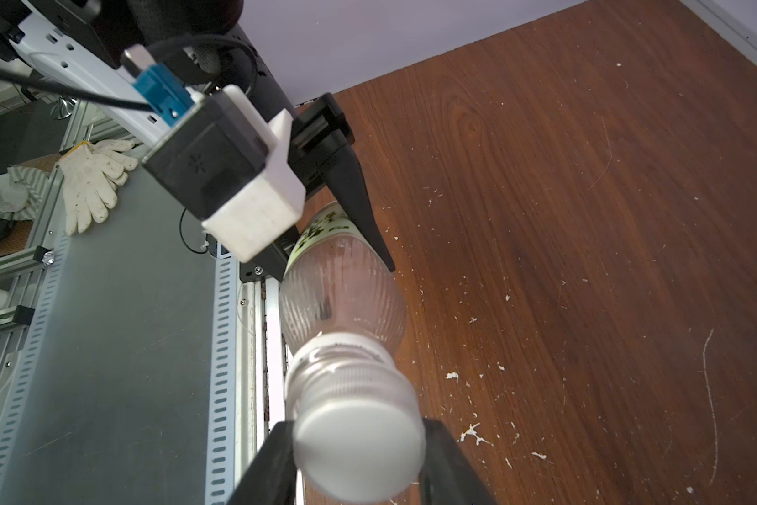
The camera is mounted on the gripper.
**So to get the white cap seen at (358, 429) to the yellow-green label, are we moving it closer to the camera or farther from the camera?
A. farther B. closer**
A.

**To put the yellow-green label at the white cap seen at (358, 429), which way in the frame must it move? Choose up or down.
A. down B. up**
A.

